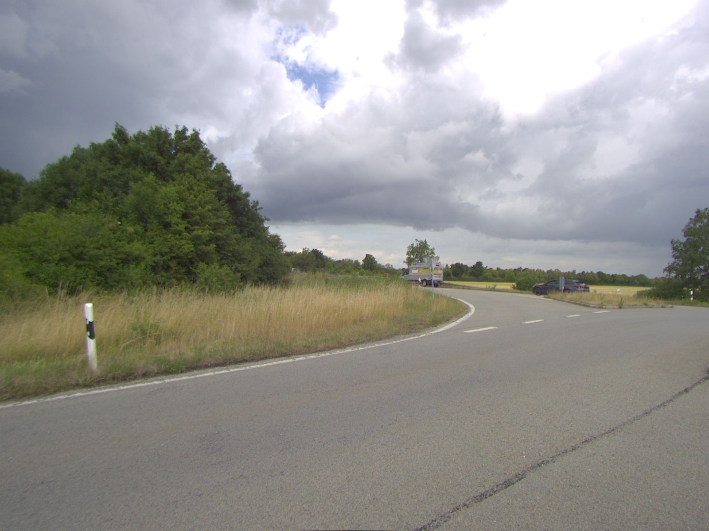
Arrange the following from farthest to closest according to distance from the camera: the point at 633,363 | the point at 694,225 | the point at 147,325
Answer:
the point at 694,225, the point at 147,325, the point at 633,363

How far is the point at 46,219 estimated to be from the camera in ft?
59.2

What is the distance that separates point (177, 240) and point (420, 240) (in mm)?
46741

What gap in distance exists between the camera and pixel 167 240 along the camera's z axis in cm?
2007

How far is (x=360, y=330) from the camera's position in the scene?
10941 mm

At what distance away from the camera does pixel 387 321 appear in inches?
495

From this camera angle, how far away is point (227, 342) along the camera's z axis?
337 inches

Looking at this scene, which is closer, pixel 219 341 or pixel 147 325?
pixel 219 341

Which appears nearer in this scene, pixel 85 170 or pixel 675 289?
pixel 85 170

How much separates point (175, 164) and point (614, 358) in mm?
23922

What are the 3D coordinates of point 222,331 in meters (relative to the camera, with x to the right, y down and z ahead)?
(-3.06, 1.47, 10.08)

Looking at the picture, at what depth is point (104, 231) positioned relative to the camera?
18.1m

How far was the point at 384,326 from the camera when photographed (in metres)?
11.5

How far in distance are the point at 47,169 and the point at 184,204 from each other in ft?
37.6

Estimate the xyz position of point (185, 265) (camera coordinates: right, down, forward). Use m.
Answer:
(-8.47, 0.00, 21.85)

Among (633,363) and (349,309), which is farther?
(349,309)

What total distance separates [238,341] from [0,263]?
8.96 meters

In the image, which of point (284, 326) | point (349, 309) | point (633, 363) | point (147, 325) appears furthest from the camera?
point (349, 309)

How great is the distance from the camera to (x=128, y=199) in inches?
819

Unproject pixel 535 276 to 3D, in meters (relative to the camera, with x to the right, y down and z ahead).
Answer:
(21.21, 1.23, 51.06)

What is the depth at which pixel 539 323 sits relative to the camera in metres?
12.6

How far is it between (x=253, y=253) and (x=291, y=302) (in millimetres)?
13365

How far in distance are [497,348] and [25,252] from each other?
16279mm
